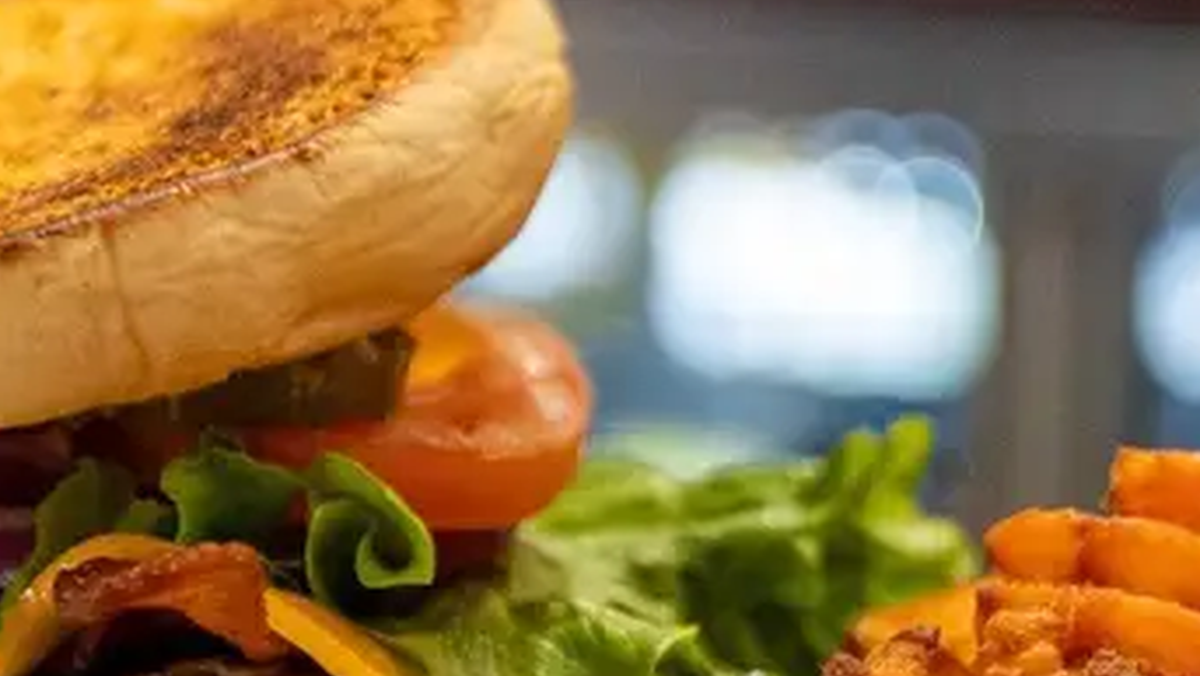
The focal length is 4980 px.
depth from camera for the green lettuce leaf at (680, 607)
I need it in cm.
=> Roughly 52.1 centimeters
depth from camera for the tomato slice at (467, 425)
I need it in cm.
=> Roughly 48.5 centimeters
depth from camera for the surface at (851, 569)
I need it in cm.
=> Roughly 54.2 centimeters
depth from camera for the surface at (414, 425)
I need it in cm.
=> Roughly 48.2 centimeters
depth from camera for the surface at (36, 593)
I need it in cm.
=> Roughly 45.2 centimeters
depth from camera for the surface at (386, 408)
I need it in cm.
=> Roughly 48.1 centimeters
